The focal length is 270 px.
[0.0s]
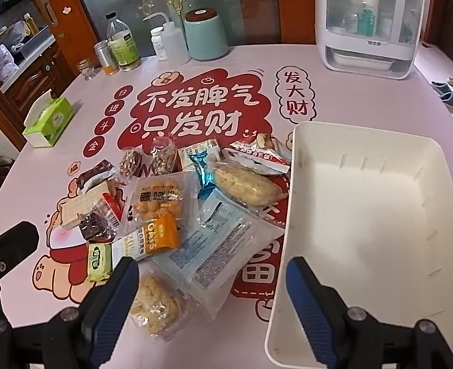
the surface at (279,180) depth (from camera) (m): 0.402
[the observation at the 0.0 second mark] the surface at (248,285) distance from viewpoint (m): 0.324
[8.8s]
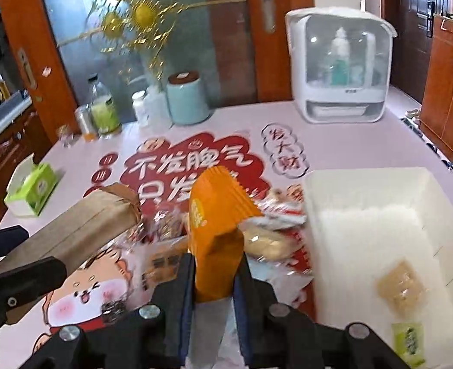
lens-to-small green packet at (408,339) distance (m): 0.234
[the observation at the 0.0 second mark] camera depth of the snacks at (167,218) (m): 0.341
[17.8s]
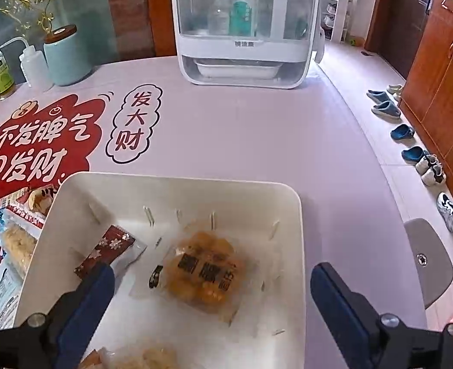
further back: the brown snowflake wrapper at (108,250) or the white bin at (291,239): brown snowflake wrapper
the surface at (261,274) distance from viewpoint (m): 0.268
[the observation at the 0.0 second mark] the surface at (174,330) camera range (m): 0.299
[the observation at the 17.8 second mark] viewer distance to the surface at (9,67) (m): 0.508
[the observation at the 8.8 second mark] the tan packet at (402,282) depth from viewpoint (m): 0.284
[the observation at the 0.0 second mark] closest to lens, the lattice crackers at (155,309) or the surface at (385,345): surface at (385,345)
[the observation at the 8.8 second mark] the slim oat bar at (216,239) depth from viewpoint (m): 0.088
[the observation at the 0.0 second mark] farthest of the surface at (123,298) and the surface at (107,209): surface at (107,209)
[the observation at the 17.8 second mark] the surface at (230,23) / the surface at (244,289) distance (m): 0.419
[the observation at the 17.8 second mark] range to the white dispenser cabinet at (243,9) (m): 0.385
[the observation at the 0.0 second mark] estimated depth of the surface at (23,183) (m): 0.509
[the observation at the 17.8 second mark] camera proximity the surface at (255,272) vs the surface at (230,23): surface at (255,272)
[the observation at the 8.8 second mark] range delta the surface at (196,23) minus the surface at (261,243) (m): 0.298
